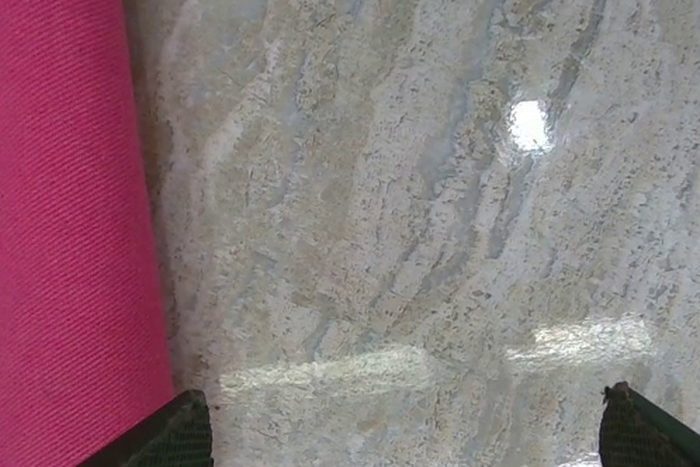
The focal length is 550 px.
(1) Which way is the fabric located at (55, 356) from the gripper, left or right?
Solution: left
(2) how far forward must the claw go to be level with the fabric located at (55, 356)
[mm] A rough figure will do. Digits only.
Solution: 51
